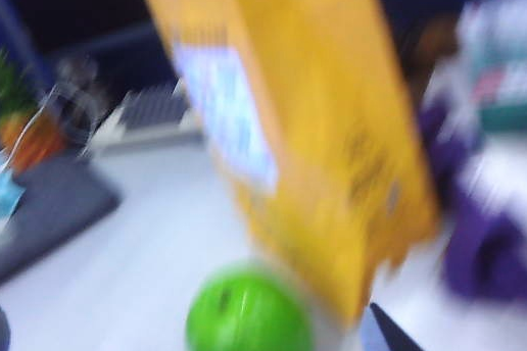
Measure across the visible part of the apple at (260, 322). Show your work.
True size: about 7.8 cm
Opposite edges: (186, 322), (308, 322)
Apparent size = 308 - 186 = 122 px
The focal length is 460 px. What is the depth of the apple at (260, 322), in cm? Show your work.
Distance from the camera = focal length * true size / apparent size = 460 * 7.8 / 122 = 29.4 cm
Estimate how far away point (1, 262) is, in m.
0.551
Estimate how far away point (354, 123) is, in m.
0.290
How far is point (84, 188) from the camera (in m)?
0.650
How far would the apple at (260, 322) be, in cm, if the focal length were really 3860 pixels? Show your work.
Distance from the camera = focal length * true size / apparent size = 3860 * 7.8 / 122 = 246.8 cm
